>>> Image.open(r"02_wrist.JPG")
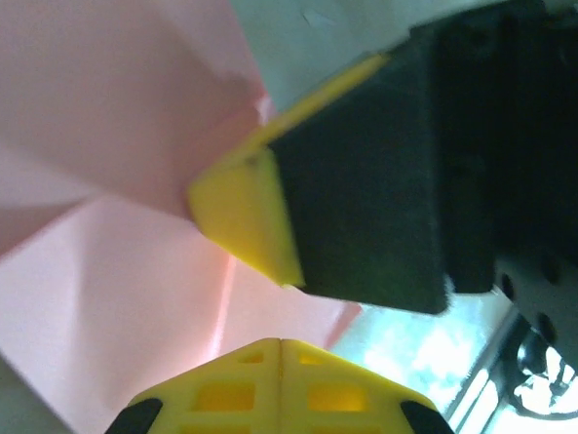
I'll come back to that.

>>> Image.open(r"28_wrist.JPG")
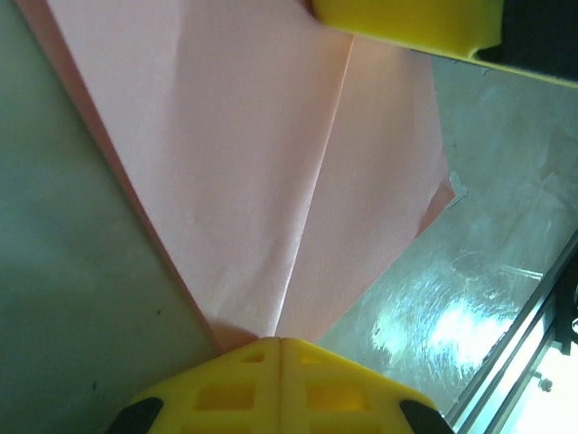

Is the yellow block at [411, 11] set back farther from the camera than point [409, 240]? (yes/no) no
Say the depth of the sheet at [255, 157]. I'd say 0.083m.
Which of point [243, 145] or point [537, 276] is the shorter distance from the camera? Point [243, 145] sits closer.
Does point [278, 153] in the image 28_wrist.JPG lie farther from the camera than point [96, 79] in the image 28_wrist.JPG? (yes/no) yes
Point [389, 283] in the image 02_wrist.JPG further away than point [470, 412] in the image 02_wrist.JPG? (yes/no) no
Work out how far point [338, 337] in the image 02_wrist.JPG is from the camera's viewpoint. The camera is 0.158m from point [338, 337] in the image 02_wrist.JPG.
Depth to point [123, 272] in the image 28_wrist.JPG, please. Roughly 0.068m.
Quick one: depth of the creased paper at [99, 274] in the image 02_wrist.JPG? About 0.095m.
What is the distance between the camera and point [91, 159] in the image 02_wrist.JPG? 0.092m.
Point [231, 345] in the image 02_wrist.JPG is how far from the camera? Roughly 0.123m.
